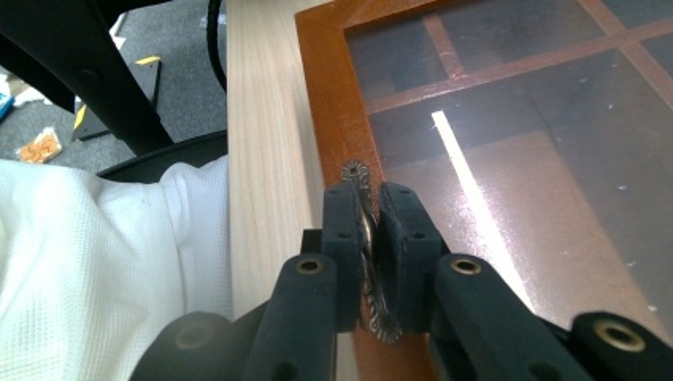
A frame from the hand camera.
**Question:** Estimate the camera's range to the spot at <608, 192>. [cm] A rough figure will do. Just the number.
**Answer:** 16

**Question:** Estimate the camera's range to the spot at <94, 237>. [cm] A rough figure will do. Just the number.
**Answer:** 25

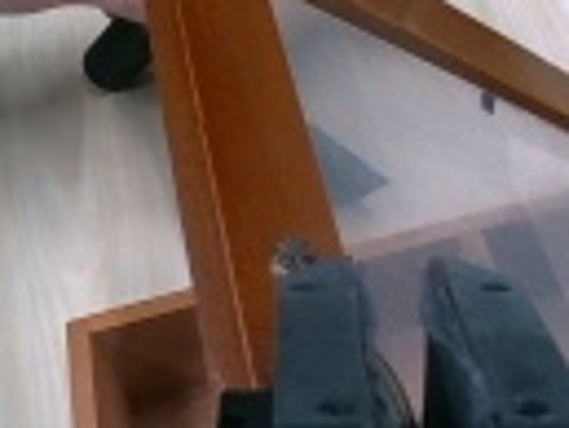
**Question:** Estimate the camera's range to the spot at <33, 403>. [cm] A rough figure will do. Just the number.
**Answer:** 34

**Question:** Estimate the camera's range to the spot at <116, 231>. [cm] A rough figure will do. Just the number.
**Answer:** 39

